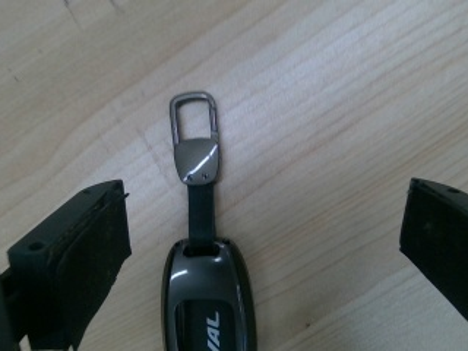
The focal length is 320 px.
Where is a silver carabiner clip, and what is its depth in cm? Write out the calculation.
Pixel: (196, 151)
Endpoints: (191, 92), (199, 184)
Apparent size = sqrt((199 - 191)^2 + (184 - 92)^2) = 92 px
Physical size: about 4.3 cm
Distance = focal length * physical size / apparent size = 320 * 4.3 / 92 = 15.0 cm
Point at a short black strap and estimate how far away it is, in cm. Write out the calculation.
Pixel: (202, 231)
Endpoints: (201, 186), (202, 253)
Apparent size = sqrt((202 - 201)^2 + (253 - 186)^2) = 67 px
Physical size: about 2.9 cm
Distance = focal length * physical size / apparent size = 320 * 2.9 / 67 = 13.9 cm
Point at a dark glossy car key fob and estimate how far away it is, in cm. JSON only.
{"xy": [209, 313], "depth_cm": 13.6}
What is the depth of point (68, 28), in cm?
15.5
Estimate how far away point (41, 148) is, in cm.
15.8
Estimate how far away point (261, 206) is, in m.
0.148
